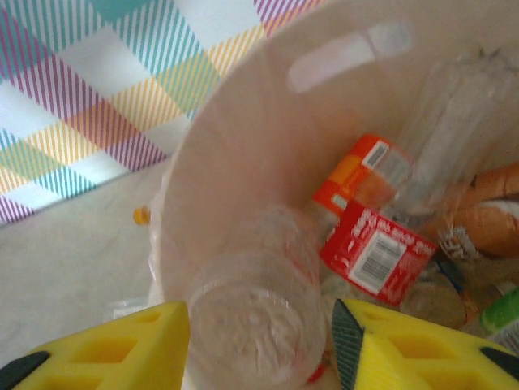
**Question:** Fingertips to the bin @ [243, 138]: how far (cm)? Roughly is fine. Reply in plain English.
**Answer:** The bin @ [243, 138] is located 15 centimeters from the end effector's fingertips.

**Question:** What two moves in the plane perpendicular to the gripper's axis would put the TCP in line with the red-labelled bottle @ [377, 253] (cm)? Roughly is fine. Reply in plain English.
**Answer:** The in-plane displacement from the gripper axis to the red-labelled bottle @ [377, 253] amounts to 7 centimeters to the right and 4 centimeters down.

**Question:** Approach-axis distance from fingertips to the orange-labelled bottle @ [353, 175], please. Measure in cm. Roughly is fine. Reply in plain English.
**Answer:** The forward distance from the fingertips along the tool axis to the orange-labelled bottle @ [353, 175] is 18 centimeters.

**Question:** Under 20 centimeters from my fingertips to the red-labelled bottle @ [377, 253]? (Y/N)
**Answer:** Y

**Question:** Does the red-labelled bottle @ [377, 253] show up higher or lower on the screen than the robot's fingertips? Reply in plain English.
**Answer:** In the shot, the red-labelled bottle @ [377, 253] appears higher than the robot's fingertips.

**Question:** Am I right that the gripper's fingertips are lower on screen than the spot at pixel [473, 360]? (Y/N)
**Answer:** N.

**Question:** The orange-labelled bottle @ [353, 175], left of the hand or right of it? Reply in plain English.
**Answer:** Horizontally, the orange-labelled bottle @ [353, 175] is offset from the gripper to the right.

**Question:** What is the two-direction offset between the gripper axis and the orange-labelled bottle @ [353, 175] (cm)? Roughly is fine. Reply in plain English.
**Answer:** To center the orange-labelled bottle @ [353, 175] on the tool axis, the gripper moves 8 centimeters to the right and 3 centimeters down.

